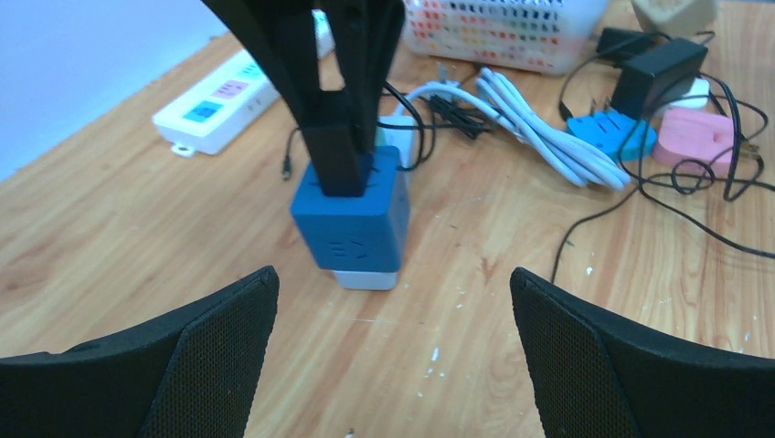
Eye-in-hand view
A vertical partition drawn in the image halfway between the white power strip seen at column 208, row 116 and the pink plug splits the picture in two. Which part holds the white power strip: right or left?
left
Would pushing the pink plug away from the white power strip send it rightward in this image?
yes
